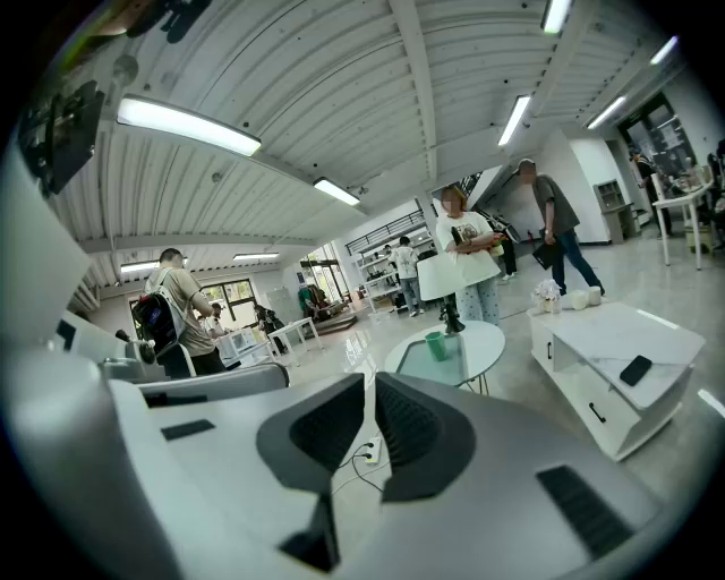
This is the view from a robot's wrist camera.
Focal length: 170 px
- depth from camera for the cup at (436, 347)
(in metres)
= 0.55
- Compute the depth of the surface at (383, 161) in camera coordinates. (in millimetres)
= 2597
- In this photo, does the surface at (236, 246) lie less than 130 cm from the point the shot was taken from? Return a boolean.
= false
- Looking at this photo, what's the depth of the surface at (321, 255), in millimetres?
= 4902
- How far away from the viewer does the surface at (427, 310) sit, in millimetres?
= 3453
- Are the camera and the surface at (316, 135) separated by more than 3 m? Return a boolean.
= false
